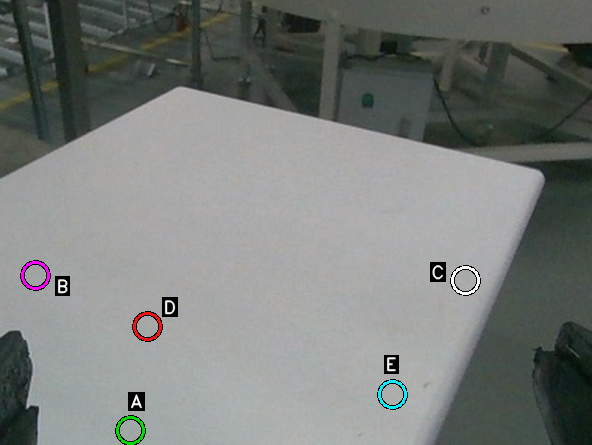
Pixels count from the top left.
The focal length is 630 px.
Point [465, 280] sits 54.4 cm from the camera.
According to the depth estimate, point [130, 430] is 39.5 cm from the camera.
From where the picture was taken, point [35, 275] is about 52.3 cm away.
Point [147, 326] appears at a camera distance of 47.7 cm.
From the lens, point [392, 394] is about 43.3 cm away.
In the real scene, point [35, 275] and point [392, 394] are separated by 30.6 cm, point to point.
